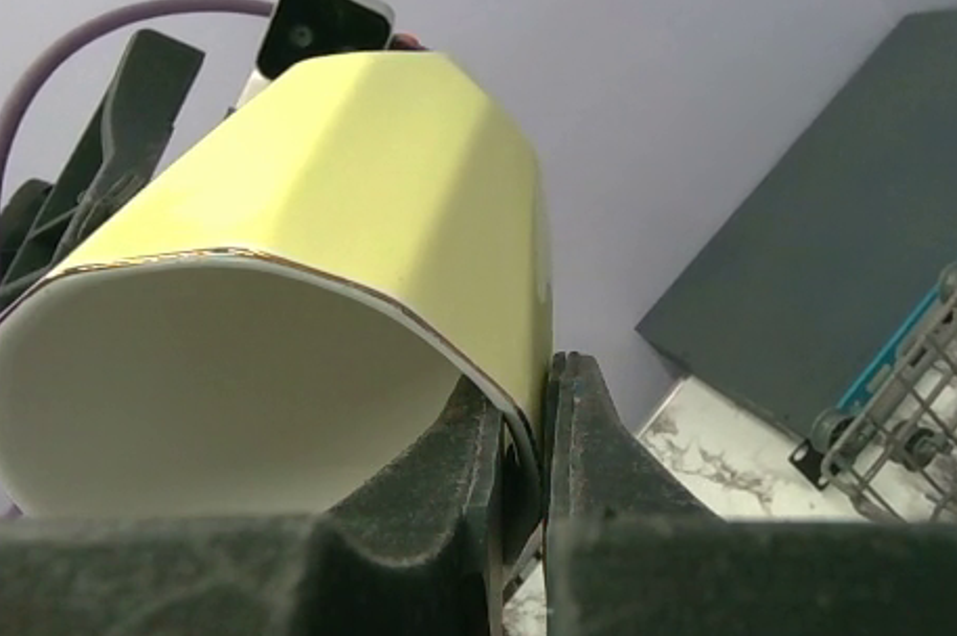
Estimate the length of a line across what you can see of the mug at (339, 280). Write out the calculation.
Physical size ~ 7.9 cm
Edges: (18, 301), (547, 268)
Apparent size = sqrt((547 - 18)**2 + (301 - 268)**2) = 530 px
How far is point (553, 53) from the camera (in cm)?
74.8
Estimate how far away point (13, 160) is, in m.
0.606
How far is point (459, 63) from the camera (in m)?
0.717
